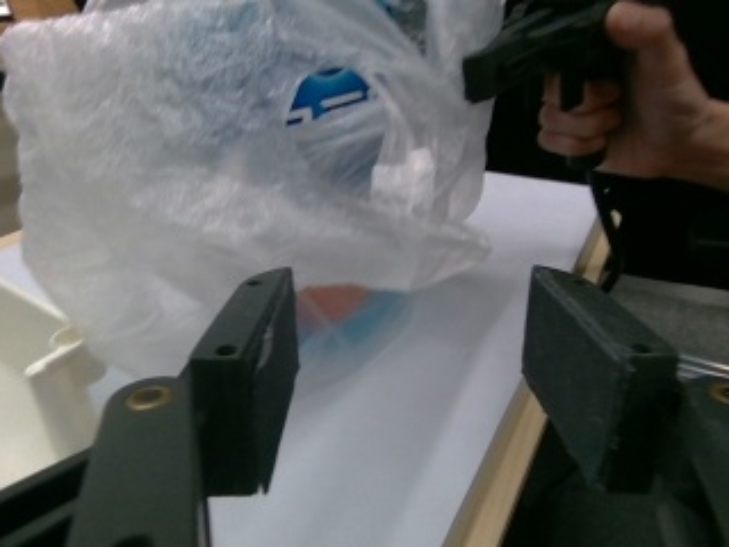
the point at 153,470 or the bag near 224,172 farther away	The bag near 224,172
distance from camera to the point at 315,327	0.332 m
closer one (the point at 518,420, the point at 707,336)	The point at 518,420
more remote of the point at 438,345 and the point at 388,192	The point at 438,345
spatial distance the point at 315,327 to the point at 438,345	0.084 m
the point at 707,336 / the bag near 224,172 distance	1.558 m
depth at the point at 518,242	0.453 m
